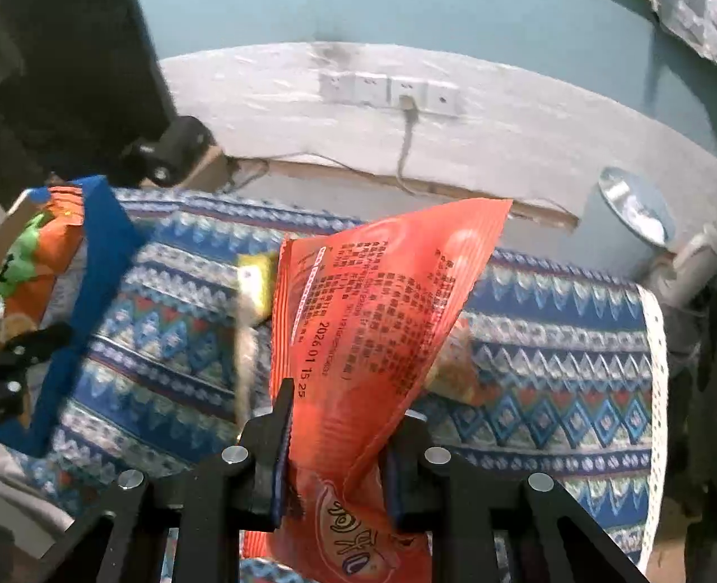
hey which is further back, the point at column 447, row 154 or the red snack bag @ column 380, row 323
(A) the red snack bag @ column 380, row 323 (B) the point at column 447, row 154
(B) the point at column 447, row 154
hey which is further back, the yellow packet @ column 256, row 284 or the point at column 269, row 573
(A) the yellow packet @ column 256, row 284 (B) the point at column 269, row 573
(A) the yellow packet @ column 256, row 284
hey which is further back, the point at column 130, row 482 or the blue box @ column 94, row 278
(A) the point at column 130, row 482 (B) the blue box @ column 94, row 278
(B) the blue box @ column 94, row 278
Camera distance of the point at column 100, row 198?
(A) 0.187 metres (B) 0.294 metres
(B) 0.294 metres
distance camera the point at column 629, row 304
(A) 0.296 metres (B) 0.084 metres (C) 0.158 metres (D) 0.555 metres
(A) 0.296 metres
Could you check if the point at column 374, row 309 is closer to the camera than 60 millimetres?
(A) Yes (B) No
(B) No
